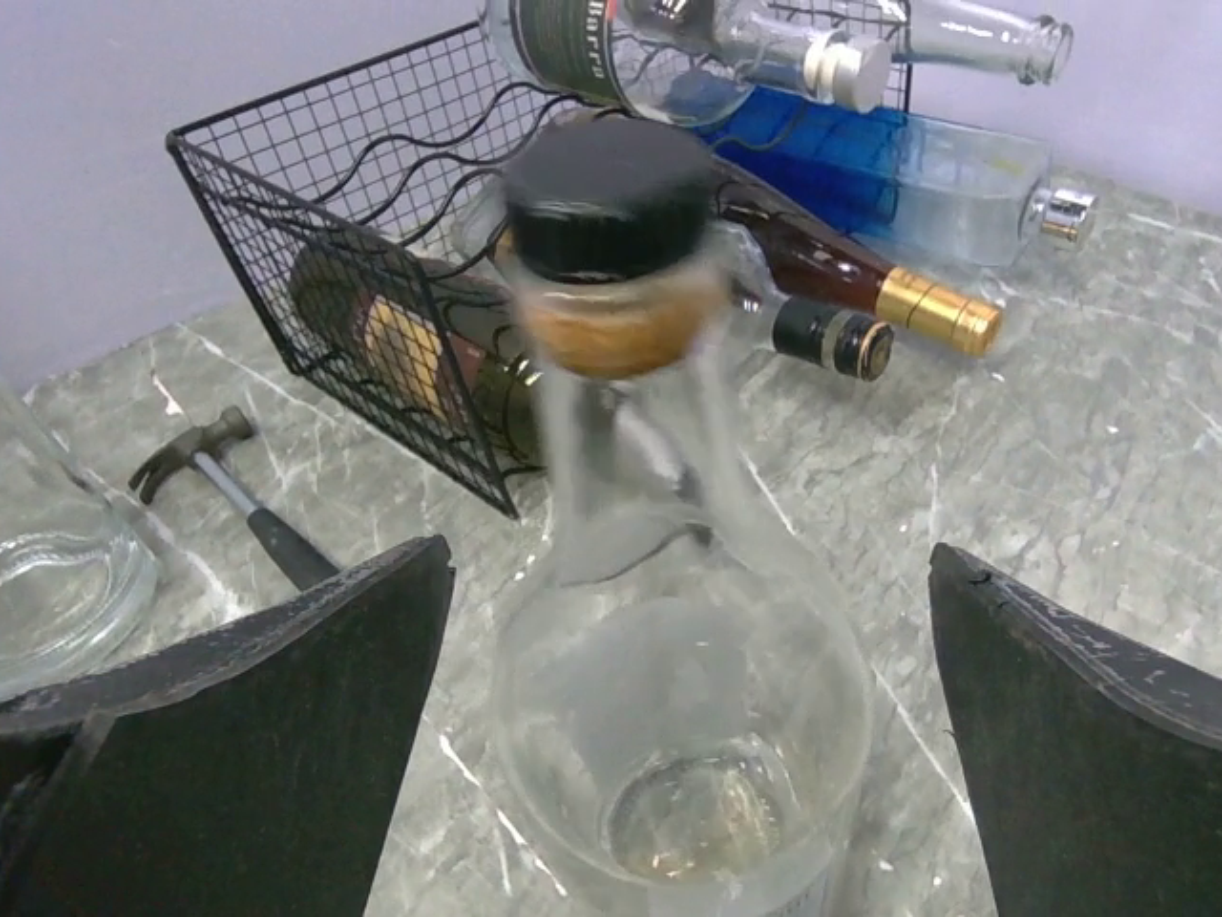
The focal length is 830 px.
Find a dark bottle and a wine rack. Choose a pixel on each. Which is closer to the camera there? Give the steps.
Dark bottle: at (361, 300), depth ≈ 41.7 cm
Wine rack: at (344, 167), depth ≈ 56.3 cm
Comparison: 41.7 < 56.3
Answer: dark bottle
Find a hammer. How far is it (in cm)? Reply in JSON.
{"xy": [197, 444], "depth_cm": 43.2}
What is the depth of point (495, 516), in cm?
40.6
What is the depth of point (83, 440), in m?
0.462
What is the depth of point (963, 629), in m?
0.129
